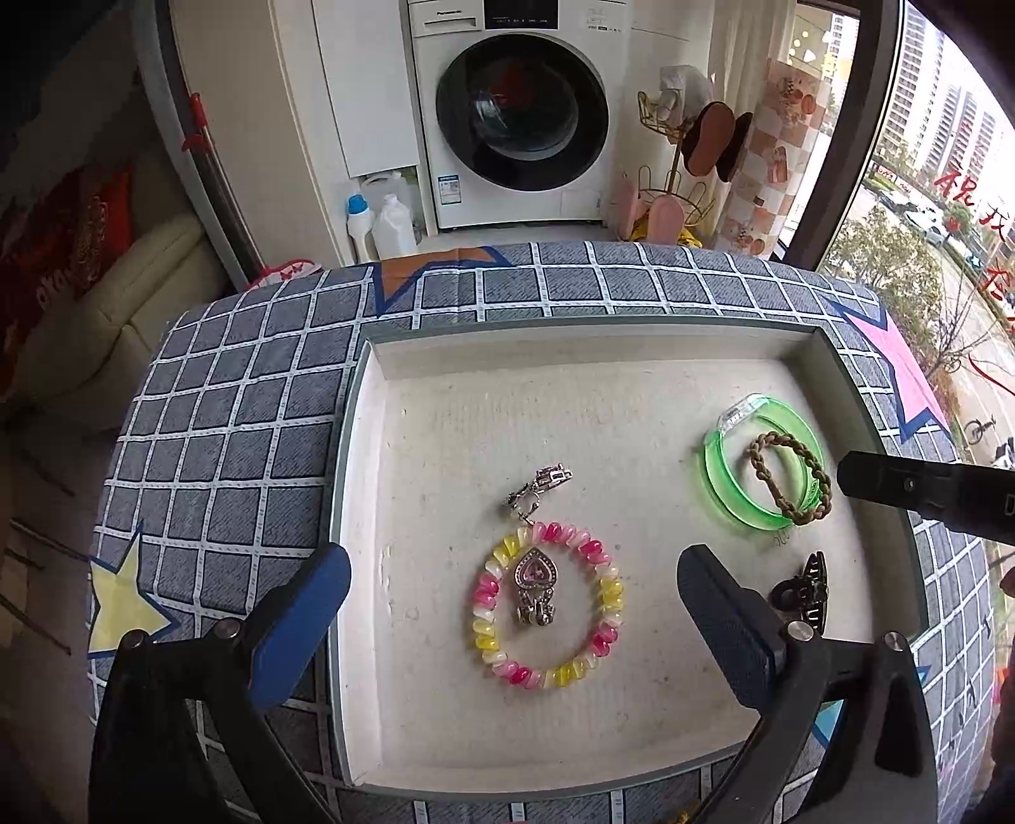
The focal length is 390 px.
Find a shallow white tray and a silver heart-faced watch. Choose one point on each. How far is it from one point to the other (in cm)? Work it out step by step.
Shallow white tray: pixel (372, 571), depth ≈ 16.3 cm
Silver heart-faced watch: pixel (535, 574), depth ≈ 15.8 cm
Offset in the image plane ≈ 7.4 cm
Depth offset = 16.3 − 15.8 = 0.5 cm
Straight-line distance = √(offset in the image plane² + depth offset²) = √(7.4² + 0.5²) = 7.4 cm
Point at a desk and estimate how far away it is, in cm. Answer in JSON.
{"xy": [254, 393], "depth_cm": 22.2}
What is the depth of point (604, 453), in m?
0.191
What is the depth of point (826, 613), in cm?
13.9
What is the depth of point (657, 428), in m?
0.197
